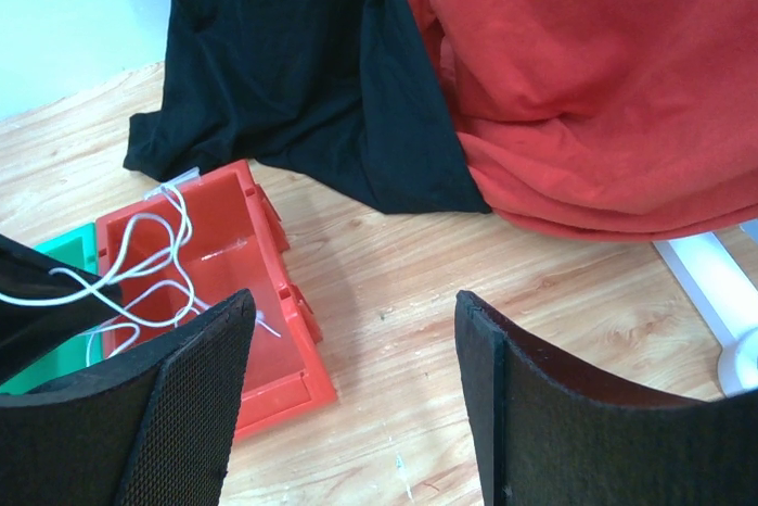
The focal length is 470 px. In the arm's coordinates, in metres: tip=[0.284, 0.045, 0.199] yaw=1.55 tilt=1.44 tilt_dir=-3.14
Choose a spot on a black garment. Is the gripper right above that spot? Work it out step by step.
Black garment: pixel (303, 90)
Spot straight below the gripper: (419, 425)
Error right in the image ≈ -0.080 m
Error up in the image ≈ 0.265 m
Image right, in the arm's axes = (cos(yaw), sin(yaw)) = (cos(1.55), sin(1.55)) = (0.021, 1.000)
Image up, in the arm's axes = (-sin(yaw), cos(yaw)) = (-1.000, 0.021)
Move = error right × image right + error up × image up = -0.080 × (0.021, 1.000) + 0.265 × (-1.000, 0.021) = (-0.267, -0.074) m
Goal = tip + move = (0.284, 0.045) + (-0.267, -0.074) = (0.017, -0.029) m
Distance to move = √((-0.267)² + (-0.074)²) = 0.277 m
Lined up (within 0.02 m)? 0.277 ≥ 0.02, so no
